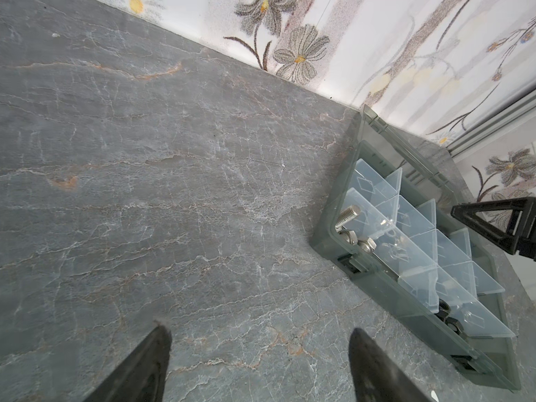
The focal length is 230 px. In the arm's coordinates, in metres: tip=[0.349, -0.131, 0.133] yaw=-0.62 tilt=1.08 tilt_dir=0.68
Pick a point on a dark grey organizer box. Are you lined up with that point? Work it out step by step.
Dark grey organizer box: at (484, 358)
Going straight down, the gripper lands at: (192, 346)
Error right in the picture ≈ 0.323 m
Error up in the picture ≈ -0.010 m
Picture right, in the arm's axes = (cos(yaw), sin(yaw)) = (cos(-0.62), sin(-0.62)) = (0.814, -0.581)
Picture up, in the arm's axes = (-sin(yaw), cos(yaw)) = (0.581, 0.814)
Move = error right · picture right + error up · picture up = 0.323 · (0.814, -0.581) + (-0.010) · (0.581, 0.814) = (0.257, -0.196) m
New position = tip + move = (0.349, -0.131) + (0.257, -0.196) = (0.606, -0.327) m
Length of the move = √(0.257² + (-0.196)²) = 0.323 m
Lined up (within 0.02 m)? 0.323 ≥ 0.02, so no
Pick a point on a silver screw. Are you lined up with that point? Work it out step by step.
Silver screw: at (352, 211)
Going straight down, the gripper lands at: (192, 346)
Error right in the picture ≈ 0.155 m
Error up in the picture ≈ 0.128 m
Picture right, in the arm's axes = (cos(yaw), sin(yaw)) = (cos(-0.62), sin(-0.62)) = (0.814, -0.581)
Picture up, in the arm's axes = (-sin(yaw), cos(yaw)) = (0.581, 0.814)
Move = error right · picture right + error up · picture up = 0.155 · (0.814, -0.581) + 0.128 · (0.581, 0.814) = (0.201, 0.014) m
New position = tip + move = (0.349, -0.131) + (0.201, 0.014) = (0.550, -0.117) m
Length of the move = √(0.201² + 0.014²) = 0.201 m
Lined up (within 0.02 m)? 0.201 ≥ 0.02, so no
